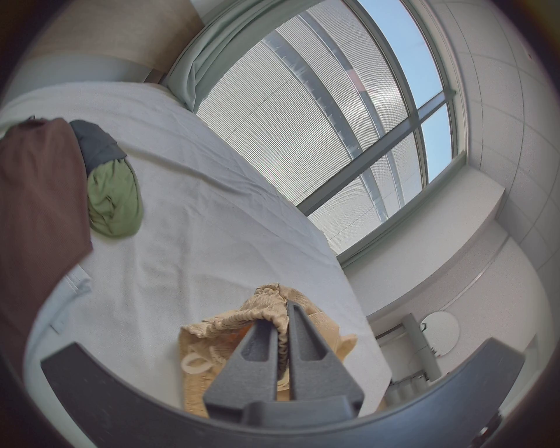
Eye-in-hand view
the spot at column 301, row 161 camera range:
126 centimetres
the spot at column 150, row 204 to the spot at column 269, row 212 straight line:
53 centimetres
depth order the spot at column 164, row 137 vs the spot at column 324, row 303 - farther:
the spot at column 324, row 303
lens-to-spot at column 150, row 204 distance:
24 centimetres
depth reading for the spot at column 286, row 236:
70 centimetres
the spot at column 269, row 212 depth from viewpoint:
73 centimetres
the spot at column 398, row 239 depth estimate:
164 centimetres
